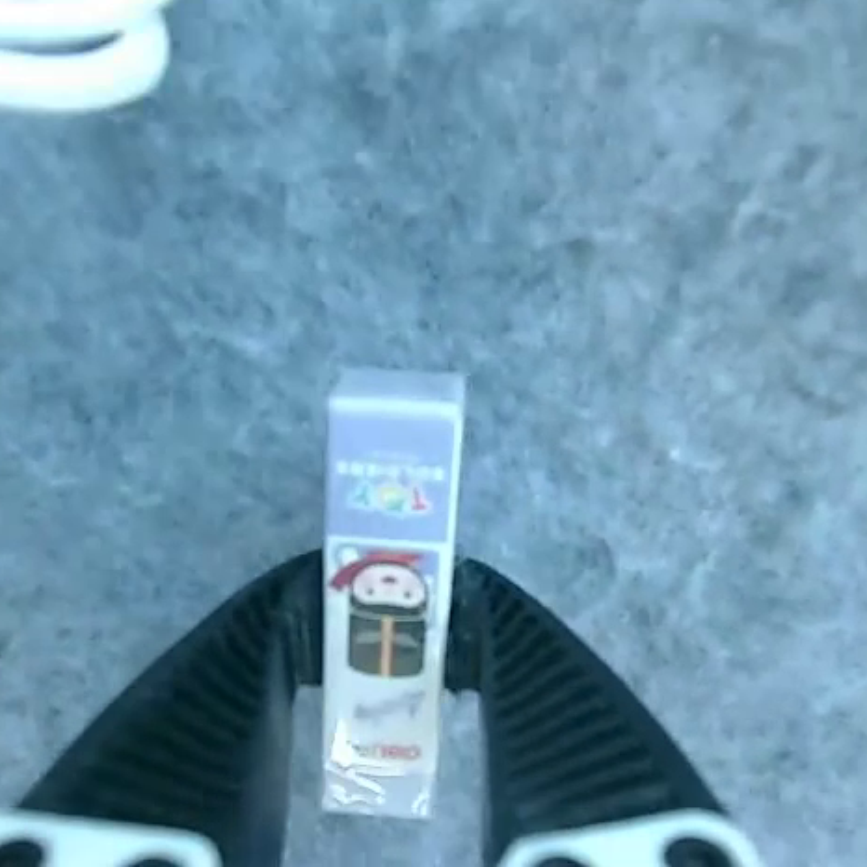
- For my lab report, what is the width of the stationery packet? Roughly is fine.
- 17 mm
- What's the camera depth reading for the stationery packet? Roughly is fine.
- 105 mm
